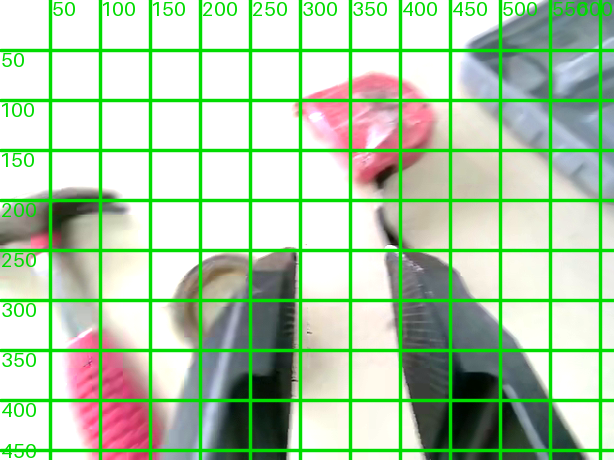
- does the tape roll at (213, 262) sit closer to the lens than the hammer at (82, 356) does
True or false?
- false
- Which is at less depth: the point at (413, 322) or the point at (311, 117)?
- the point at (413, 322)
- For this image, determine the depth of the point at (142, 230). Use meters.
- 0.17 meters
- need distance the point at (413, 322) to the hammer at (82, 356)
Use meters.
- 0.12 meters
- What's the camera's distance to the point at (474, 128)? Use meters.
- 0.20 meters
